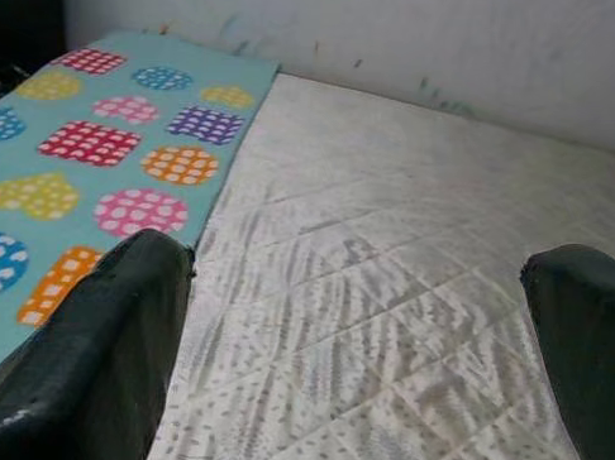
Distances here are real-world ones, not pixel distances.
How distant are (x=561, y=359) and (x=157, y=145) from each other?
2.884ft

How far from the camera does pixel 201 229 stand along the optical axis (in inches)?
28.92

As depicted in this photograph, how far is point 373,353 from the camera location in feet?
2.00

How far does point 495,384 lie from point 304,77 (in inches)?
39.14

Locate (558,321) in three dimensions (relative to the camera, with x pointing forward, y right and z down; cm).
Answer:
(9.0, 4.4, 1.6)

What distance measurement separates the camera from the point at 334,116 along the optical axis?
118.0 cm

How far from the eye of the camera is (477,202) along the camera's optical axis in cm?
97.7

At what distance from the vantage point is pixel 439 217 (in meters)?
0.90

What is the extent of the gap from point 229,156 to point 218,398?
506mm

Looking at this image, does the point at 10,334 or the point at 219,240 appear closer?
the point at 10,334

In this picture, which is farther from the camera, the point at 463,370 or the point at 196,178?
the point at 196,178

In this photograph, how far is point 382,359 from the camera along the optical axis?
1.981ft

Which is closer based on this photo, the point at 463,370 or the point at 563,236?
the point at 463,370

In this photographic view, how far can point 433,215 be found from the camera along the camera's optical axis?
35.51 inches

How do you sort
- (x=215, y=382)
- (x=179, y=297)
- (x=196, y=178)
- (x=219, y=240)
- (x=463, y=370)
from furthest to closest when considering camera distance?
(x=196, y=178)
(x=219, y=240)
(x=463, y=370)
(x=215, y=382)
(x=179, y=297)

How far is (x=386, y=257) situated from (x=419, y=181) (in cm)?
28.4

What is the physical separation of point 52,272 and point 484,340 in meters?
0.54

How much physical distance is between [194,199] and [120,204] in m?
0.10

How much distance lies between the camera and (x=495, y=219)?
3.081ft

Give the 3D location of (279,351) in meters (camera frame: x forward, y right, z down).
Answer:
(0.582, -0.032, 0.138)

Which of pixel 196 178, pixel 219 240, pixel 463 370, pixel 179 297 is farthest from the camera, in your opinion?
pixel 196 178

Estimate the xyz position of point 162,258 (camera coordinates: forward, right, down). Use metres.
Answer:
(0.082, -0.023, 0.005)

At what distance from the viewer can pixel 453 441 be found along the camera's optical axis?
1.736 ft
